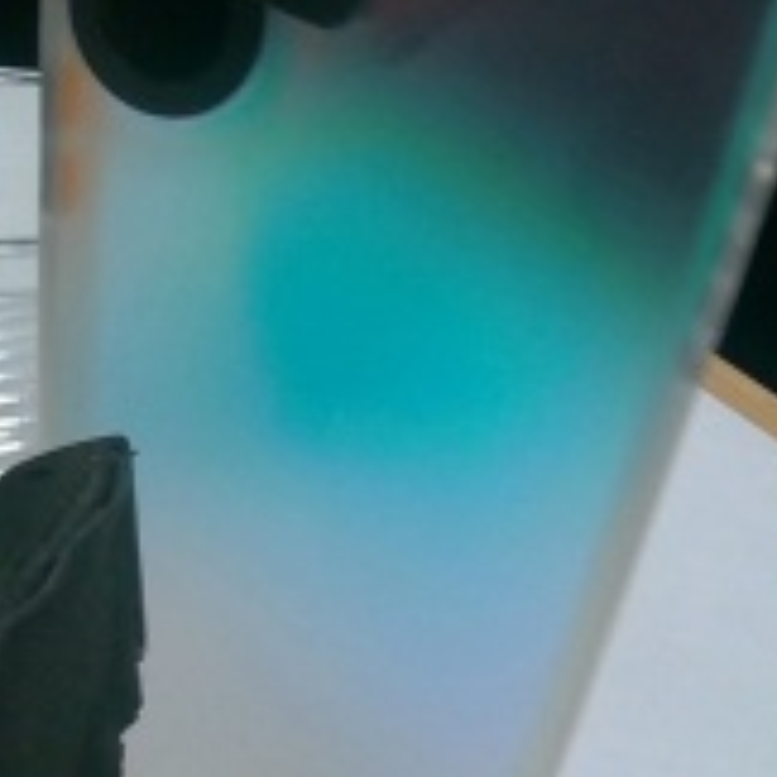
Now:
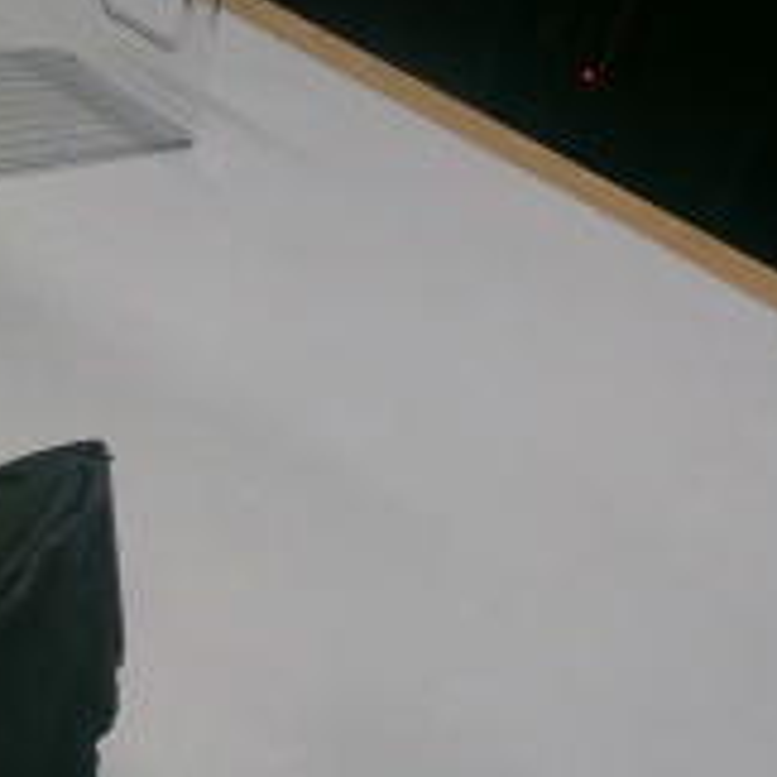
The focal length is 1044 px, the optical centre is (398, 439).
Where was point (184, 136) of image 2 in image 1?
hidden
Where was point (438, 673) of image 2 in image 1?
out of view
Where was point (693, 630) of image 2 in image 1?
out of view
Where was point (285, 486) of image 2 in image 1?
out of view
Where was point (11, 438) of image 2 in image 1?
out of view
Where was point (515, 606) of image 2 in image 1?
out of view
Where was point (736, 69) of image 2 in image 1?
out of view
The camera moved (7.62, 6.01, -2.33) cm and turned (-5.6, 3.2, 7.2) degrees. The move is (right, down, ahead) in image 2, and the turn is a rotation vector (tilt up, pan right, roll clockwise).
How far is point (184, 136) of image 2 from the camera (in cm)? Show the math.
Match in image 1: hidden, so can't triangulate
Depth by eye ≈ 40.6 cm
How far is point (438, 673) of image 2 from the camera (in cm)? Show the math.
Match in image 1: out of view, so can't triangulate
Depth by eye ≈ 22.5 cm
